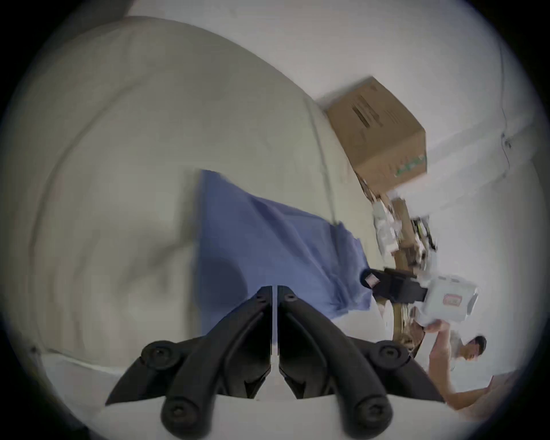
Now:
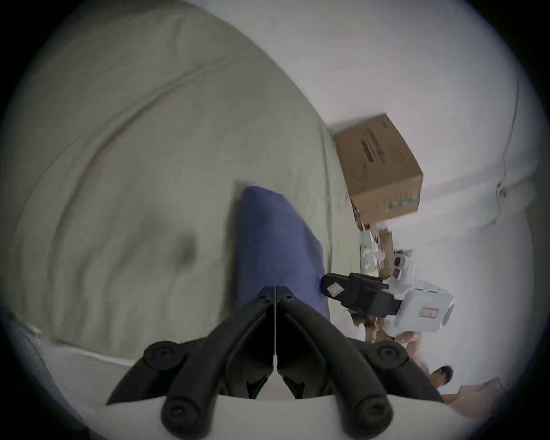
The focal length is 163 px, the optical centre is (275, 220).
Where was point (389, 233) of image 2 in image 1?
[403, 201]
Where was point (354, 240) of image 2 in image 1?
[364, 212]
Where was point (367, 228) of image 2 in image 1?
[378, 198]
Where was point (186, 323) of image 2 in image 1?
[158, 327]
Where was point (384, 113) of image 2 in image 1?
[371, 76]
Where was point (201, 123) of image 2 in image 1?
[157, 119]
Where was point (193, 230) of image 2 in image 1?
[153, 226]
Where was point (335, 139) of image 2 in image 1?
[326, 112]
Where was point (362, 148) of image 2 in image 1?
[356, 115]
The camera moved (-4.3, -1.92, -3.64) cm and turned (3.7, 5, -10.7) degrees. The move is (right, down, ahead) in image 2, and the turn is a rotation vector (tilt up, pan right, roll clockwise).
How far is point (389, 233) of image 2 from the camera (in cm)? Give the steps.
Match in image 1: (403, 201)
Lens distortion: too large to triangulate
Depth: about 163.9 cm
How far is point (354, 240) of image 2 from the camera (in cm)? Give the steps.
Match in image 1: (364, 212)
Lens distortion: too large to triangulate
Depth: about 72.4 cm
